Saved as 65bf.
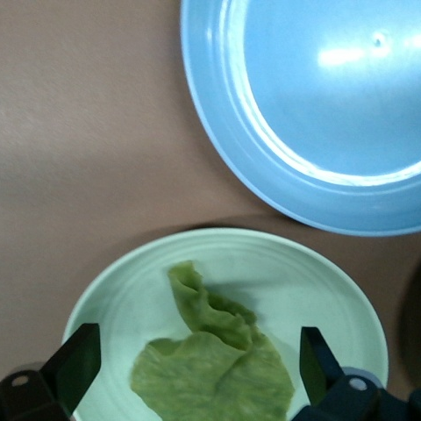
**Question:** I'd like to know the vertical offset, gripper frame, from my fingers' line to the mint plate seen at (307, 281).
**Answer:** 1.9 cm up.

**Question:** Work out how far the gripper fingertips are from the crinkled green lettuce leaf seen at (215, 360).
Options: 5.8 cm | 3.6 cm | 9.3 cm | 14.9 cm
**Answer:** 5.8 cm

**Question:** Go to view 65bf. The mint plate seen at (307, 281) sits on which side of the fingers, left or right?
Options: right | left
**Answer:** right

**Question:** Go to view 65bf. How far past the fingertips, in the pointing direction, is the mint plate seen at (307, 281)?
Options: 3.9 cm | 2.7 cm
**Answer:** 3.9 cm

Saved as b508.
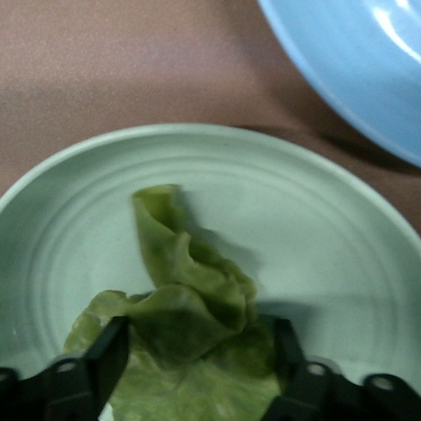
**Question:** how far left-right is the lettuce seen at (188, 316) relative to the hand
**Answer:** 0.2 cm to the left.

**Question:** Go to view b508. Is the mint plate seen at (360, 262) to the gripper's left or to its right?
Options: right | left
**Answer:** right

